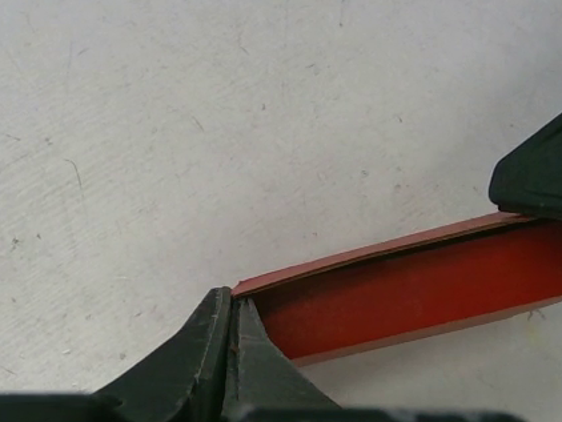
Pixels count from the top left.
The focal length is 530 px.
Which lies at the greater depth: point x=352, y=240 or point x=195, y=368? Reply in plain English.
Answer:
Probably point x=352, y=240.
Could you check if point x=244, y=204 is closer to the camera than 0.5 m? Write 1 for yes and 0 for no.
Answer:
1
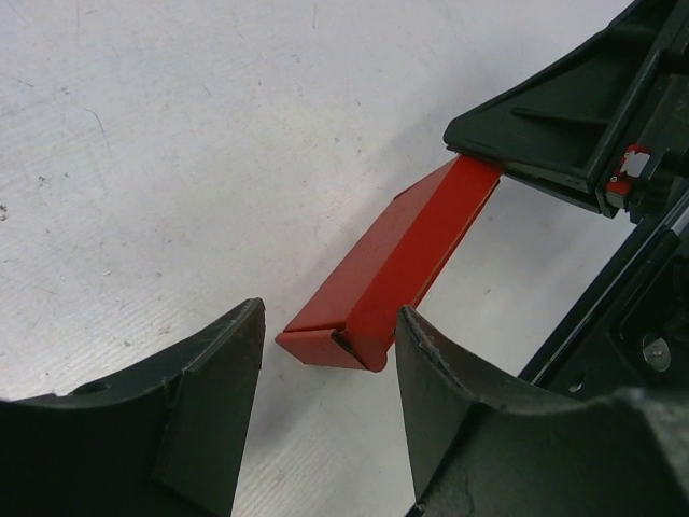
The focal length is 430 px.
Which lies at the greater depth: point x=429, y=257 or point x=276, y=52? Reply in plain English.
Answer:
Probably point x=276, y=52.
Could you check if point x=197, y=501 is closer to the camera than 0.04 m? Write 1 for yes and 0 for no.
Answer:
0
